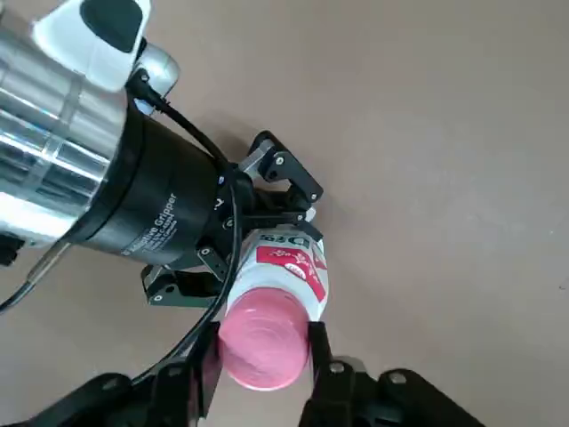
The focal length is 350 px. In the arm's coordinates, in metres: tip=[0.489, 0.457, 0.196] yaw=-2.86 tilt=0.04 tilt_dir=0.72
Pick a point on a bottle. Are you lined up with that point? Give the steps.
Bottle: at (279, 293)
Going straight down, the gripper lands at: (266, 335)
Error right in the picture ≈ 0.006 m
Error up in the picture ≈ 0.021 m
Picture right, in the arm's axes = (cos(yaw), sin(yaw)) = (cos(-2.86), sin(-2.86)) = (-0.961, -0.278)
Picture up, in the arm's axes = (-sin(yaw), cos(yaw)) = (0.278, -0.961)
Move = error right * picture right + error up * picture up = 0.006 * (-0.961, -0.278) + 0.021 * (0.278, -0.961) = (0.000, -0.022) m
New position = tip + move = (0.489, 0.457) + (0.000, -0.022) = (0.489, 0.435) m
Length of the move = sqrt(0.000^2 + (-0.022)^2) = 0.022 m
Lined up (within 0.02 m)? 0.022 >= 0.02, so no
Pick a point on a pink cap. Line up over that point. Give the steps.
Pink cap: at (263, 333)
Going straight down, the gripper lands at: (266, 335)
Error right in the picture ≈ 0.001 m
Error up in the picture ≈ 0.009 m
Picture right, in the arm's axes = (cos(yaw), sin(yaw)) = (cos(-2.86), sin(-2.86)) = (-0.961, -0.278)
Picture up, in the arm's axes = (-sin(yaw), cos(yaw)) = (0.278, -0.961)
Move = error right * picture right + error up * picture up = 0.001 * (-0.961, -0.278) + 0.009 * (0.278, -0.961) = (0.002, -0.009) m
New position = tip + move = (0.489, 0.457) + (0.002, -0.009) = (0.491, 0.448) m
Length of the move = sqrt(0.002^2 + (-0.009)^2) = 0.009 m
Lined up before the move (within 0.02 m)? 0.009 < 0.02, so yes
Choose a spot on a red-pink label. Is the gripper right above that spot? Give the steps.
Red-pink label: at (295, 260)
Going straight down, the gripper lands at: (266, 335)
Error right in the picture ≈ 0.012 m
Error up in the picture ≈ 0.024 m
Picture right, in the arm's axes = (cos(yaw), sin(yaw)) = (cos(-2.86), sin(-2.86)) = (-0.961, -0.278)
Picture up, in the arm's axes = (-sin(yaw), cos(yaw)) = (0.278, -0.961)
Move = error right * picture right + error up * picture up = 0.012 * (-0.961, -0.278) + 0.024 * (0.278, -0.961) = (-0.005, -0.026) m
New position = tip + move = (0.489, 0.457) + (-0.005, -0.026) = (0.484, 0.431) m
Length of the move = sqrt((-0.005)^2 + (-0.026)^2) = 0.026 m
Lined up (within 0.02 m)? 0.026 >= 0.02, so no
